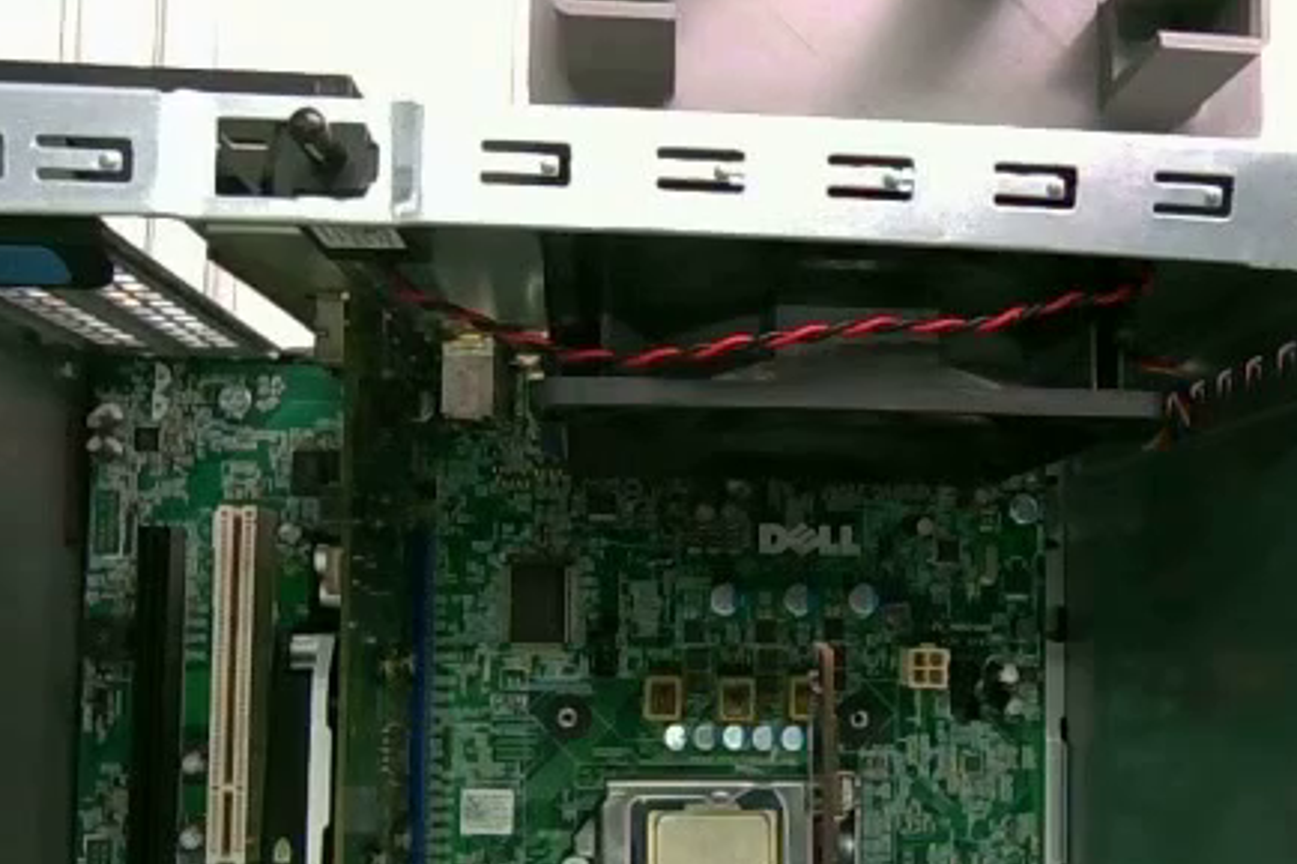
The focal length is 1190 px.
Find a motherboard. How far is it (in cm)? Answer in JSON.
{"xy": [455, 787], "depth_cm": 30.0}
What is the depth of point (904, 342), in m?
0.168
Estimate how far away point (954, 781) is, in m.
0.312
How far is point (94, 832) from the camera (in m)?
0.290
